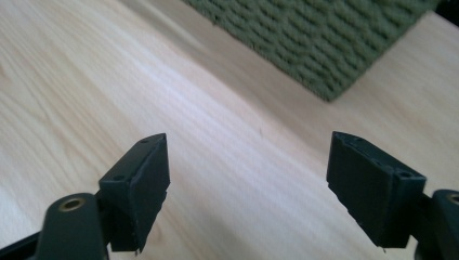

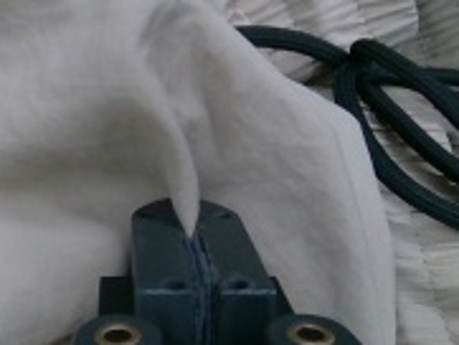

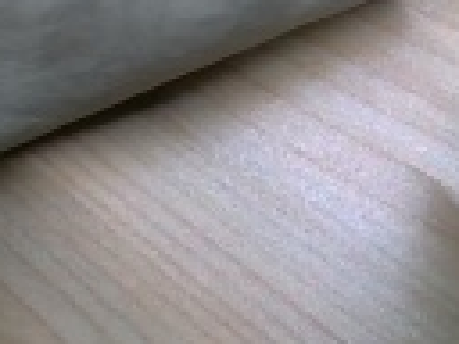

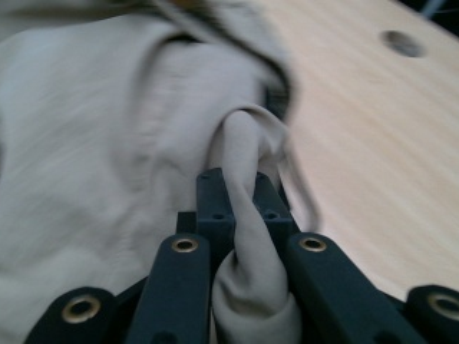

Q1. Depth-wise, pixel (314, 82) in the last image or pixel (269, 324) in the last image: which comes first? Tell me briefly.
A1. Pixel (269, 324) in the last image is closest.

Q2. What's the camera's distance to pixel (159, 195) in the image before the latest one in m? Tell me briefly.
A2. Estimated at 0.112 m.

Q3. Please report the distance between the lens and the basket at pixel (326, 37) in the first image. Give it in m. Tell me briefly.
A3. Roughly 0.179 m.

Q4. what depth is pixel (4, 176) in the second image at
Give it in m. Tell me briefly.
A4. About 0.113 m.

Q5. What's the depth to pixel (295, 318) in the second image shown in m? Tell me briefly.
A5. Roughly 0.076 m from the viewpoint.

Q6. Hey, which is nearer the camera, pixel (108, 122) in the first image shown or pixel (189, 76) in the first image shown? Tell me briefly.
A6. Pixel (108, 122) in the first image shown, by the look of it.

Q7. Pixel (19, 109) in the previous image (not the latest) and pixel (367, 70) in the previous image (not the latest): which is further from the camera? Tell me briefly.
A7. Pixel (367, 70) in the previous image (not the latest), I'd say.

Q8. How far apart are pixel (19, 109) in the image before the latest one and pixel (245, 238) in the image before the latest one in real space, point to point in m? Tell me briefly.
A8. approx 0.037 m

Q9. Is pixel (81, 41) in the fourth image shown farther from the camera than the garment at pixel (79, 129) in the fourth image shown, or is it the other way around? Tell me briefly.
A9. Pixel (81, 41) in the fourth image shown is the more distant one.

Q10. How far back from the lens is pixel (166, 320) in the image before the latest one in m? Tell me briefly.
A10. Around 0.105 m.

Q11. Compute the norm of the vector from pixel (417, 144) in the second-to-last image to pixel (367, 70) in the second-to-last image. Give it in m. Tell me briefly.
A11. Somewhere around 0.014 m.

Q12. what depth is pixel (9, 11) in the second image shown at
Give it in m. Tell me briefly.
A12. Its depth is about 0.106 m.

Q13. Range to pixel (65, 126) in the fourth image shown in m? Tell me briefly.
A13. 0.155 m.

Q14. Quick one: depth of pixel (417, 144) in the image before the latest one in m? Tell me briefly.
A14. It's roughly 0.118 m from the lens.

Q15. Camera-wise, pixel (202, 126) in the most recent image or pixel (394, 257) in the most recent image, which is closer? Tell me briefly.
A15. That's pixel (202, 126) in the most recent image.

